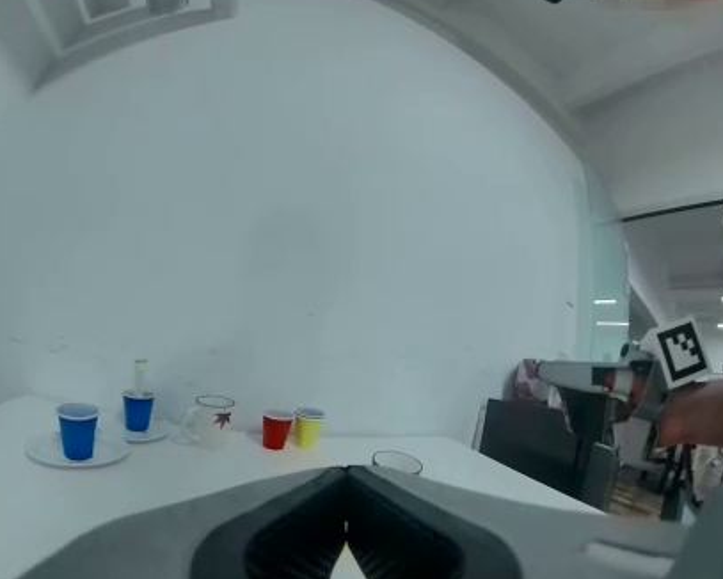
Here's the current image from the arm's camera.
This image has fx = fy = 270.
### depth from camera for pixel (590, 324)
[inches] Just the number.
51.5

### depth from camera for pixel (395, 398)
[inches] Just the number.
29.0

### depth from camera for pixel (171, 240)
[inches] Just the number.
21.8

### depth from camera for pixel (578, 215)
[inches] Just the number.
54.0

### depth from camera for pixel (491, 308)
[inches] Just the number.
37.0

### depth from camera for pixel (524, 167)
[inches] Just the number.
45.6

